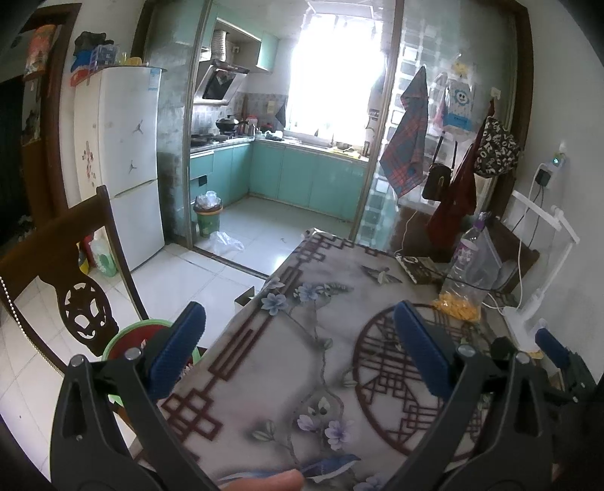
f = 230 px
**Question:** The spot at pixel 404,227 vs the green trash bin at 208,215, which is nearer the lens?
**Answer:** the spot at pixel 404,227

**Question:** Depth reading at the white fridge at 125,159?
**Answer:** 1.12 meters

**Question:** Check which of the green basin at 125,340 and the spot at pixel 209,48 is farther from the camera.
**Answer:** the spot at pixel 209,48

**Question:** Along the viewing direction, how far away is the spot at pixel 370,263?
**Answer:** 0.70 meters

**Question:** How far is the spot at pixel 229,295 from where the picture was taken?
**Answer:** 1.48 meters

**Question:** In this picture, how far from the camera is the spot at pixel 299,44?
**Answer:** 2.39 meters

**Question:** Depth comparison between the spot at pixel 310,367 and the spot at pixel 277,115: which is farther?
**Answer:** the spot at pixel 277,115

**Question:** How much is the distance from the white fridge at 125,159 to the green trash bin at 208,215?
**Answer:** 0.92 meters

